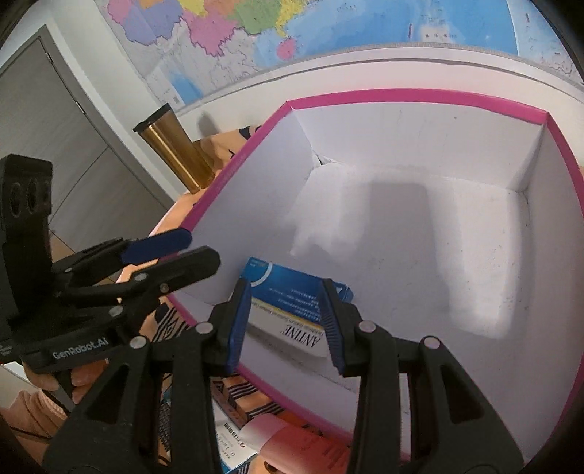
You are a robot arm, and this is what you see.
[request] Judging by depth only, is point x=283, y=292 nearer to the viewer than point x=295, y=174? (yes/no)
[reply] Yes
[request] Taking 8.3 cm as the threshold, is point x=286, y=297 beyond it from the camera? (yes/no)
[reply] Yes
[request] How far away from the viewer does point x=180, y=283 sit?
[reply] 10.9 cm
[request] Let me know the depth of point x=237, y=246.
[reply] 23.1 cm
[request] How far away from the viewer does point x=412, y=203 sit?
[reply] 20.4 cm
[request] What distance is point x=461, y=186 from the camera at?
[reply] 18.2 cm
